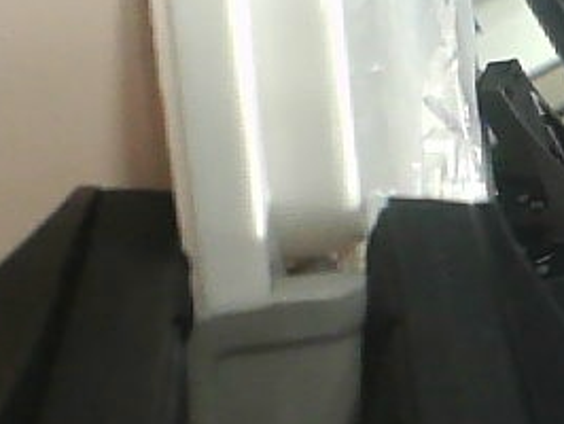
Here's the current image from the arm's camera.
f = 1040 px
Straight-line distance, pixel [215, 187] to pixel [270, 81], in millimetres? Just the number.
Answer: 12
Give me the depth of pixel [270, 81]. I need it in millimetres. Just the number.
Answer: 102
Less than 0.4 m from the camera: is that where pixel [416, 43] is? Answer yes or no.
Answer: yes
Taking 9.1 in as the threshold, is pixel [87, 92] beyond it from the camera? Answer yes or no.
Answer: no
